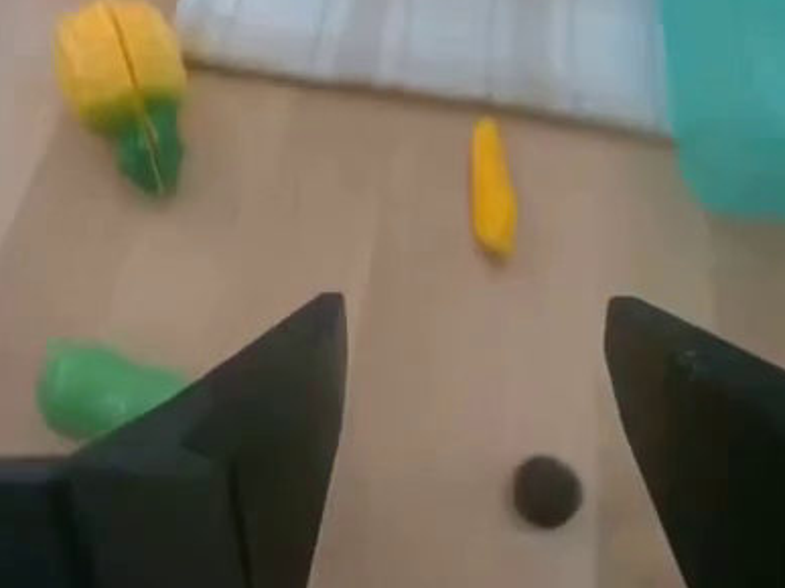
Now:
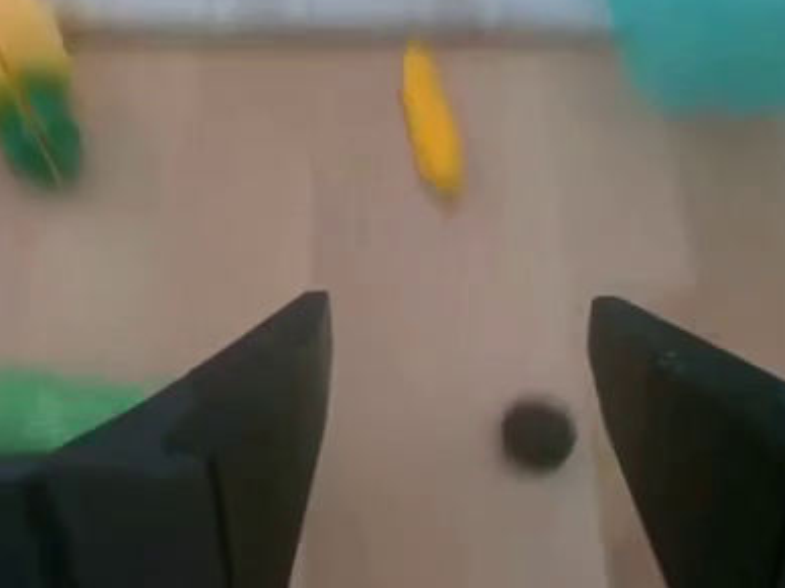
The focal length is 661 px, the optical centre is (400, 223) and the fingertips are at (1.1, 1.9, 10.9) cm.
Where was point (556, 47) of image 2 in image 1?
[621, 138]
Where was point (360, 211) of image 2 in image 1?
[415, 257]
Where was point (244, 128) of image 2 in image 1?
[326, 168]
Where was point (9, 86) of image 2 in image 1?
[134, 103]
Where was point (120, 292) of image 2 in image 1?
[195, 295]
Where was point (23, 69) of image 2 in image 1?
[148, 91]
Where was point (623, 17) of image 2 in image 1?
[682, 121]
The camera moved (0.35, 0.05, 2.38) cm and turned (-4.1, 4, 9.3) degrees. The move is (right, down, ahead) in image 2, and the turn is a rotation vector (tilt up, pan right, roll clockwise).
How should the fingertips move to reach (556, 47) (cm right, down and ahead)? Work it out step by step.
In image 1: (621, 138)
Lens distortion: small, but the shift is too small to rely on once the turn is undone
Depth by eye ≈ 27.4 cm
Right of the camera = (x − centre x) × depth ÷ focal length = (556 − 400) × 27.4 ÷ 661 = 6.5 cm
Down from the camera = (y − centre y) × depth ÷ focal length = (47 − 223) × 27.4 ÷ 661 = -7.3 cm
Offset = (right, down, depth) − fingertips = (6.5, -7.3, 27.4) − (1.1, 1.9, 10.9) = (5.4, -9.2, 16.5) cm
Between the fingers? no
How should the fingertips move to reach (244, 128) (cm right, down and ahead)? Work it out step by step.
In image 1: (326, 168)
Lens distortion: small
With the camera's turn undone = (326, 168) rotated by (4.1, -4, -9.3) degrees = (266, 136)
Shift in x = 266 − 244 = 22 px
Pixels from centre = 266 − 400 = -134 px
Depth = (focal length × move right − pixels from centre × move ahead) ÷ shift = (661 × 0.35 − (-134) × 2.38) ÷ 22 = (231.35 − (-318.92)) ÷ 22 = 550.27 ÷ 22 = 25.0 cm
Right of the camera = (x − centre x) × depth ÷ focal length = (244 − 400) × 25.0 ÷ 661 = -5.9 cm
Down from the camera = (y − centre y) × depth ÷ focal length = (128 − 223) × 25.0 ÷ 661 = -3.6 cm
Offset = (right, down, depth) − fingertips = (-5.9, -3.6, 25.0) − (1.1, 1.9, 10.9) = (-7.0, -5.5, 14.1) cm
Between the fingers? no
